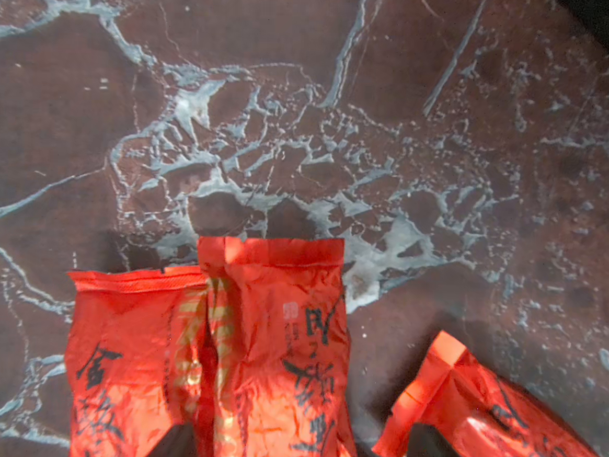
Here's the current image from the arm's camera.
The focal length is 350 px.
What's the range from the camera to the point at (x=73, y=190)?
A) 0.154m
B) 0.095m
A
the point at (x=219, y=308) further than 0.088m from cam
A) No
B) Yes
B
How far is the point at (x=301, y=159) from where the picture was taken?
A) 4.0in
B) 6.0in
B
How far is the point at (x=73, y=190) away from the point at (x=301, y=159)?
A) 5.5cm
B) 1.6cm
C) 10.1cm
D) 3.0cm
C
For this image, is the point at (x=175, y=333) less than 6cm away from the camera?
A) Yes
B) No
B
